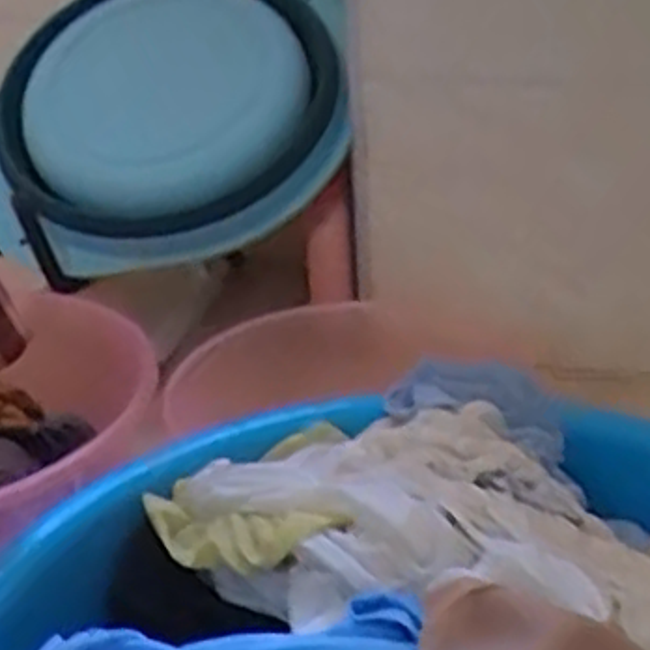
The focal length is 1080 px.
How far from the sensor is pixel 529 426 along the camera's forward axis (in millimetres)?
641

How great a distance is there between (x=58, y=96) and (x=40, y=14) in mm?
359

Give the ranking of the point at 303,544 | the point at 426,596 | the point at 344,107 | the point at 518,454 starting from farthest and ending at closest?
the point at 344,107 → the point at 518,454 → the point at 303,544 → the point at 426,596

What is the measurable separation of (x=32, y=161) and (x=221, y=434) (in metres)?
0.499

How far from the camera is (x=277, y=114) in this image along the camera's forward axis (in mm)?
1023

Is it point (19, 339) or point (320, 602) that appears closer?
point (320, 602)

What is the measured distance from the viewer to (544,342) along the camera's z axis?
1.127 meters

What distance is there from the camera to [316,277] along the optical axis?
3.554 ft

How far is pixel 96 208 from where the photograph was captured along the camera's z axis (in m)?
1.014

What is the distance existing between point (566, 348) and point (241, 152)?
379 millimetres

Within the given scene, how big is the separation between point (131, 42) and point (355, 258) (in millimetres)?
310

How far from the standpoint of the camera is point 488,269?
47.55 inches

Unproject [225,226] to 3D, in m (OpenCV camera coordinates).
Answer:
(-0.088, -0.086, 0.966)

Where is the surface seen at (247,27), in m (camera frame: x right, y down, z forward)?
(-0.074, -0.286, 1.068)

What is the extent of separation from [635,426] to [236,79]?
0.570 m

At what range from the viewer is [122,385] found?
2.892ft

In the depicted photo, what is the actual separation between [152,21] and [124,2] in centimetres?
3.9

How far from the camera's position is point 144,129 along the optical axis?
1053mm

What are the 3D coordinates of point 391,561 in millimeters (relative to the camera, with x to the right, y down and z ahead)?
(32, 114, 513)

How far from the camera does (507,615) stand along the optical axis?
434 millimetres

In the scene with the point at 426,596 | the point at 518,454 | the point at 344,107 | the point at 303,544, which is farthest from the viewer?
the point at 344,107

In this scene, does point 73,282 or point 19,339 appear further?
point 73,282

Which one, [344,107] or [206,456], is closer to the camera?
[206,456]
